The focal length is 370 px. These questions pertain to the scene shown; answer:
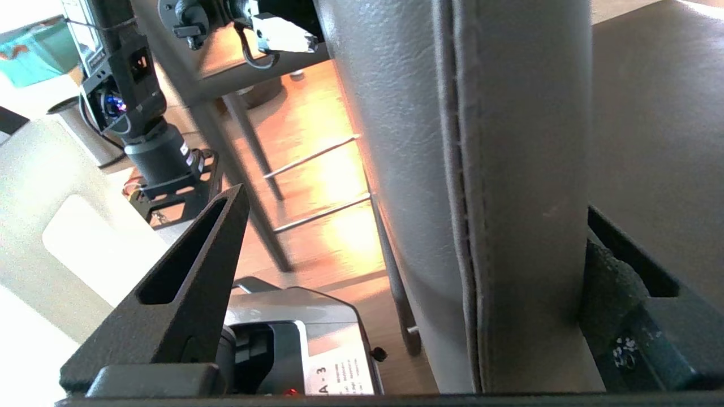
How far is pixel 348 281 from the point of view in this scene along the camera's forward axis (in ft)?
3.094

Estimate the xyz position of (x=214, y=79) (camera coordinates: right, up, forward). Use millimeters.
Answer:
(-281, 239, 684)

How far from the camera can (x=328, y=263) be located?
1.008 m

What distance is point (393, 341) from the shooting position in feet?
2.604

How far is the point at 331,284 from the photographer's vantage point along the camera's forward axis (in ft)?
3.128

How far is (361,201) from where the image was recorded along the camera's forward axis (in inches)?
45.81

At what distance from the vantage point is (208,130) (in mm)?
727

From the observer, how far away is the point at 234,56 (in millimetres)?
672

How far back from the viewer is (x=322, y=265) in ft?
3.303

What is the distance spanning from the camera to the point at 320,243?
42.09 inches
